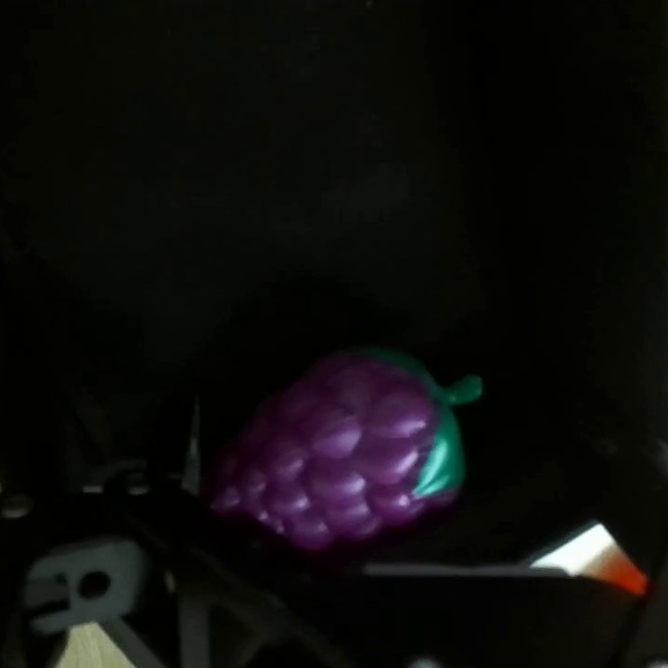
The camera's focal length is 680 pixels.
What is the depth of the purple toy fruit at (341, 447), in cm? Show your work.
True size: about 5.6 cm
Endpoints: (251, 420), (461, 484)
Apparent size = sqrt((461 - 251)^2 + (484 - 420)^2) = 220 px
Distance = focal length * true size / apparent size = 680 * 5.6 / 220 = 17.3 cm
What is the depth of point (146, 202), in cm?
16.6
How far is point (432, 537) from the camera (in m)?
0.172
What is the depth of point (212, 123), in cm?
16.3
